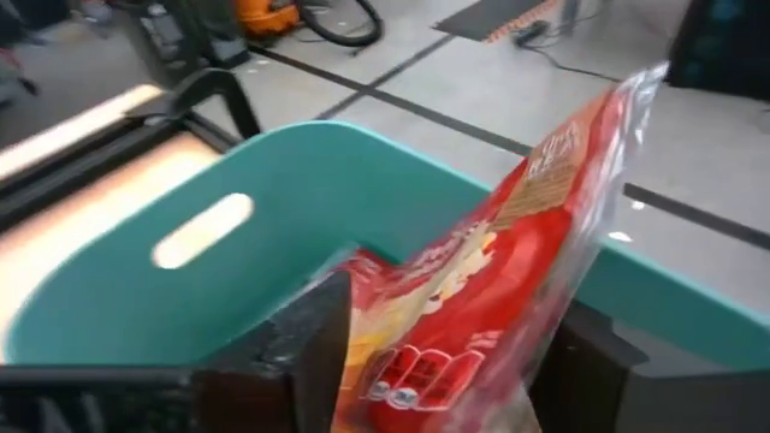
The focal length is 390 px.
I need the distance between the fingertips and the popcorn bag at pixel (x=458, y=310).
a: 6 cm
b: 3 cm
b
